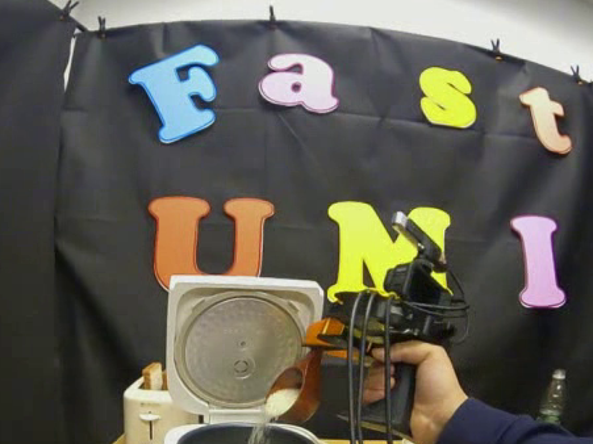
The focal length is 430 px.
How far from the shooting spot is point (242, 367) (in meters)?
0.591

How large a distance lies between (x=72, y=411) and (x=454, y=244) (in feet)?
3.887

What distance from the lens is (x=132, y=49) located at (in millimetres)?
1175

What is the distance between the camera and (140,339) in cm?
96.2

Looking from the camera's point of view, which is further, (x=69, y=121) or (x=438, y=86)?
(x=438, y=86)

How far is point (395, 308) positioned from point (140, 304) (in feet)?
2.550

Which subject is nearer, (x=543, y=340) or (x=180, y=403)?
(x=180, y=403)

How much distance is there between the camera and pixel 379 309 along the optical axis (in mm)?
406

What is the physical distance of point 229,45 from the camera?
3.990 feet

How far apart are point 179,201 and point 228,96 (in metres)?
0.391

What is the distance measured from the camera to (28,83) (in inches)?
35.53

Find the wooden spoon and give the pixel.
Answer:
[296, 390]

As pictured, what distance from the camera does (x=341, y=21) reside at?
128.9 cm

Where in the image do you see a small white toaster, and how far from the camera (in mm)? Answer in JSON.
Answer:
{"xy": [146, 417], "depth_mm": 626}

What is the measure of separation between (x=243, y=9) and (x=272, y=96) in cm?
43.4

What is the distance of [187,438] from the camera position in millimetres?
470

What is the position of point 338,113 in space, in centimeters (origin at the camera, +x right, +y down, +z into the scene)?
(13.5, -36.6, 120.7)

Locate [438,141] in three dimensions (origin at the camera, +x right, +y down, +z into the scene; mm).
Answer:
(439, -295, 1219)

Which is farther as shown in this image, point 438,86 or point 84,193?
point 438,86
